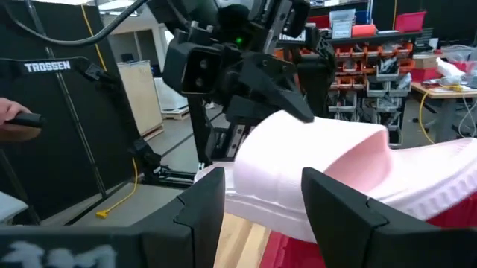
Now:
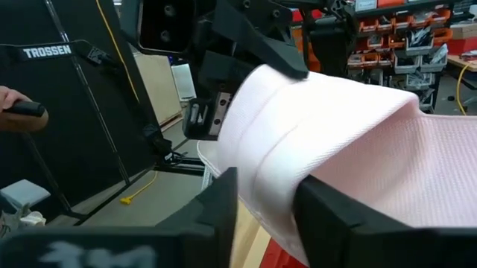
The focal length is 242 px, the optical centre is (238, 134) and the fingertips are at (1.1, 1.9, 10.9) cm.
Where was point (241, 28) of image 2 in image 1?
[262, 82]
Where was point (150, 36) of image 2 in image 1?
[188, 83]
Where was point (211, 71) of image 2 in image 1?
[236, 111]
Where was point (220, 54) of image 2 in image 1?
[244, 98]
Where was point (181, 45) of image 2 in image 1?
[208, 88]
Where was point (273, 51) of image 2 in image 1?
[287, 101]
